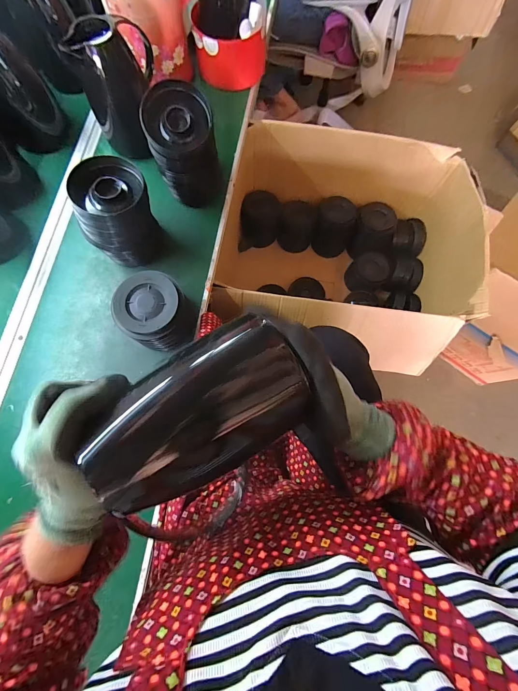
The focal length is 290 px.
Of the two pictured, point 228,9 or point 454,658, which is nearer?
point 454,658

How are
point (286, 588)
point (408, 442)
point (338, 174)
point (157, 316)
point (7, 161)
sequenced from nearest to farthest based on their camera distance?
point (286, 588)
point (408, 442)
point (157, 316)
point (7, 161)
point (338, 174)

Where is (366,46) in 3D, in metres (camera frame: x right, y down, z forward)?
(0.375, -1.044, 1.021)

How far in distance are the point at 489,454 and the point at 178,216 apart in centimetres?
69.3

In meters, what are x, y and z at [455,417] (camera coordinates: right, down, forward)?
(0.916, 0.334, 1.361)

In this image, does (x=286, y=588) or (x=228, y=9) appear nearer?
(x=286, y=588)

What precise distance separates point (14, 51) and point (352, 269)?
3.176 ft

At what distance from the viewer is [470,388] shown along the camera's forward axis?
1325mm

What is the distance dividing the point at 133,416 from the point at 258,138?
854 millimetres

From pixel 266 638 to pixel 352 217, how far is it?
3.305 ft

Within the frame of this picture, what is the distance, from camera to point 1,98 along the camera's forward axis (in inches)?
23.00

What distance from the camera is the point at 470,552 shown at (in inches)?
11.18

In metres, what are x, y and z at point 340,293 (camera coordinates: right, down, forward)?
(0.283, -0.180, 1.017)

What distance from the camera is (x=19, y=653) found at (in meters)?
0.23

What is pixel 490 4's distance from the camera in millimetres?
1382

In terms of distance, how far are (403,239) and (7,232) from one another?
3.534 feet

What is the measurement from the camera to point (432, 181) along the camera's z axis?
83.9 cm

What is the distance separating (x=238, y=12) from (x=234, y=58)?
0.07 m

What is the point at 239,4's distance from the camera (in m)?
0.64

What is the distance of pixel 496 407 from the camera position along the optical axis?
1550 mm

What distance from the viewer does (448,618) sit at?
7.58 inches

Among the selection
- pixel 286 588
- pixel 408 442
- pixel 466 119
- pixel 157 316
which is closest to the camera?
pixel 286 588

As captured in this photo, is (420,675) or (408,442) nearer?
(420,675)
